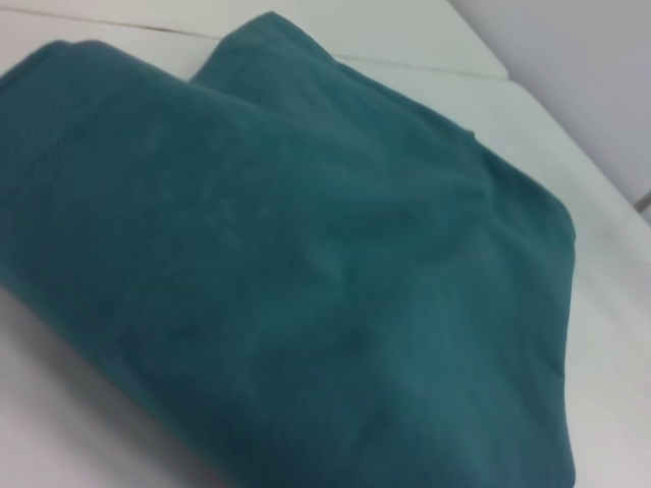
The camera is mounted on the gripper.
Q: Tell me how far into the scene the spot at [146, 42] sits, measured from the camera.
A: Looks like 0.327 metres.
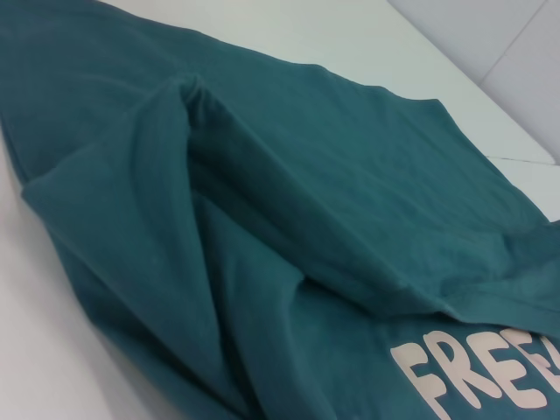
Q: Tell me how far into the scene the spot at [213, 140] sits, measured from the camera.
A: Looks like 0.277 metres.
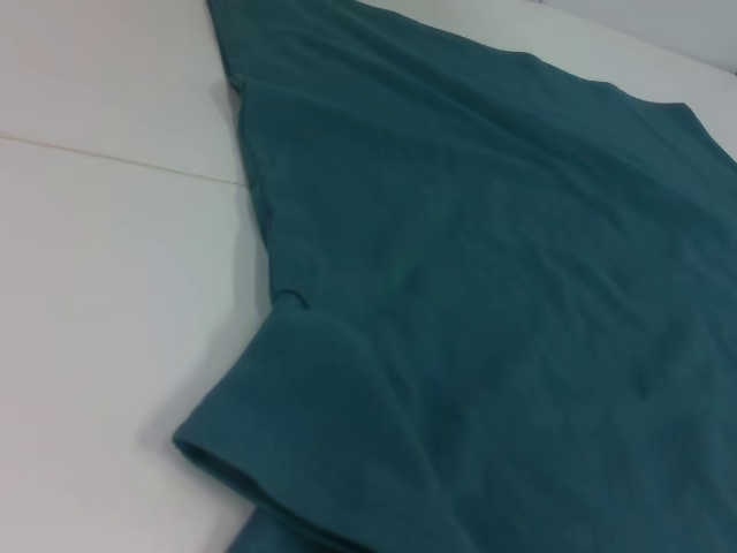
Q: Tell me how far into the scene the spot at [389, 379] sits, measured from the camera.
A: Looks like 0.274 metres.
